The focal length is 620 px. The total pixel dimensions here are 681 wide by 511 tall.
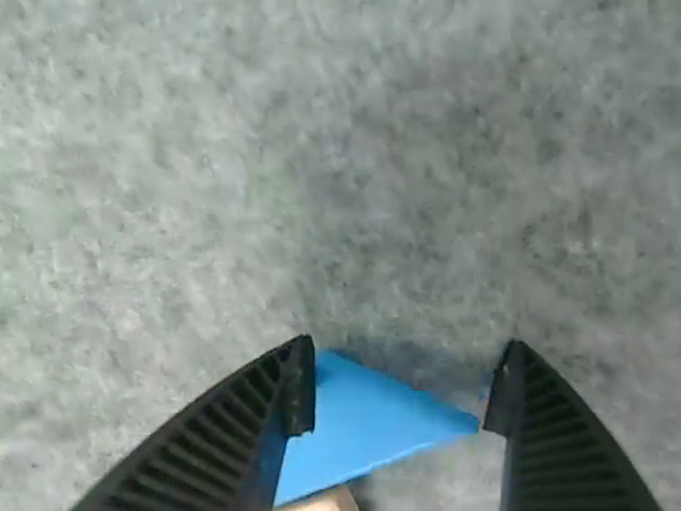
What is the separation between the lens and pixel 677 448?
11.8 cm

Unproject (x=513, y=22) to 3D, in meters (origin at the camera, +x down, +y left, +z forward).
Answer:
(-0.040, -0.030, 0.108)

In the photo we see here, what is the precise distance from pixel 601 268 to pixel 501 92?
0.04 m

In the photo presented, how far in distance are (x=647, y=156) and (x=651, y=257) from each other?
0.02 metres

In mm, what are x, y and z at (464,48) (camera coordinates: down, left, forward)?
(-37, -22, 110)

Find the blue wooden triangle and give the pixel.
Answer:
[361, 426]

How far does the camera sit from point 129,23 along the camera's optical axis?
0.12 metres

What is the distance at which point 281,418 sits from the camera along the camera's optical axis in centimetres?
10.8

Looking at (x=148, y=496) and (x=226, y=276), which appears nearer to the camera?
(x=148, y=496)

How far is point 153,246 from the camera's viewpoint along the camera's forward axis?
130mm

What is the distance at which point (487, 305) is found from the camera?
0.390 ft

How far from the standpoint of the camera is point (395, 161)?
4.58 inches

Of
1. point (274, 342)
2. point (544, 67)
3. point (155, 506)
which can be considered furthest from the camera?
point (274, 342)

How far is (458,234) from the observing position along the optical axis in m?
0.12

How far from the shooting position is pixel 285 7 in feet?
0.38

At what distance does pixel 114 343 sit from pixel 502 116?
9.3 cm

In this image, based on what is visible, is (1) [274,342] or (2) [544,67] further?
(1) [274,342]

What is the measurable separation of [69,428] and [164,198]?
0.06m
